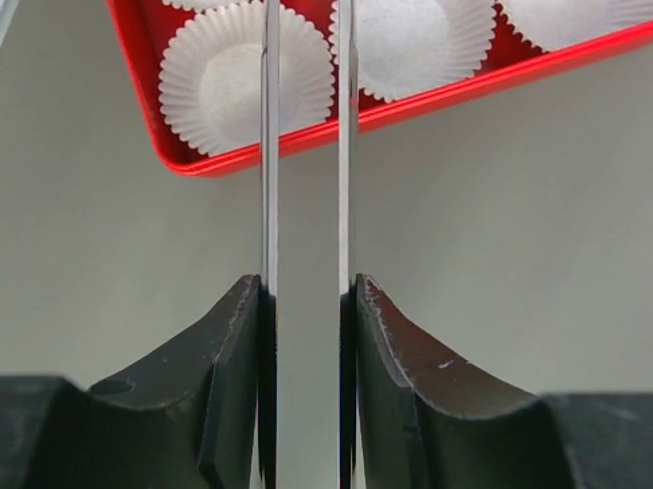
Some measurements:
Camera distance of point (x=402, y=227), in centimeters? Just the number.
27.0
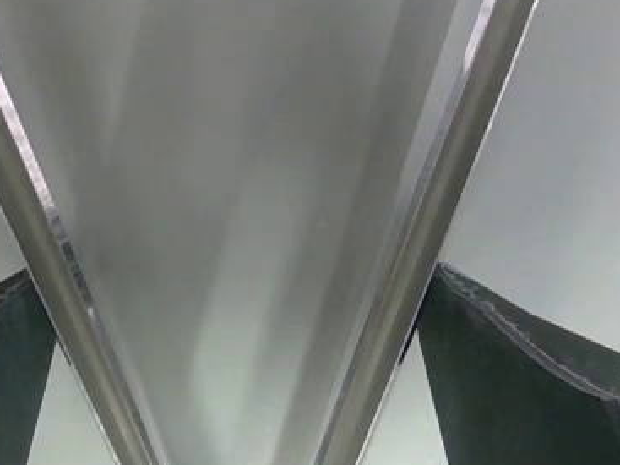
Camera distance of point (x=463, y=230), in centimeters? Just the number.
15.1
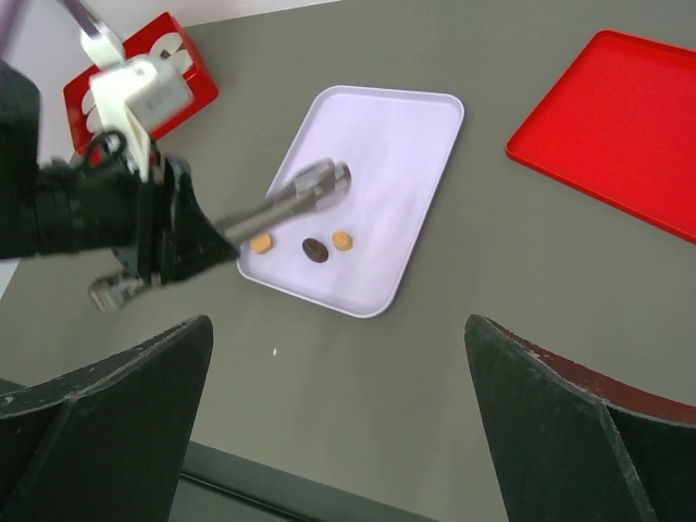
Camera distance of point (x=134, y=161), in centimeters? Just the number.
28.2
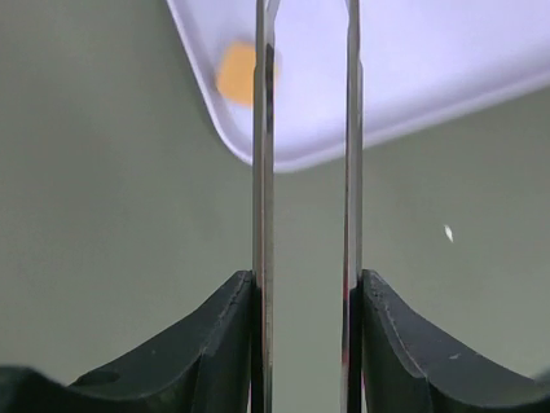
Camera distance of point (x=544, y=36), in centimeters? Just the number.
26.1
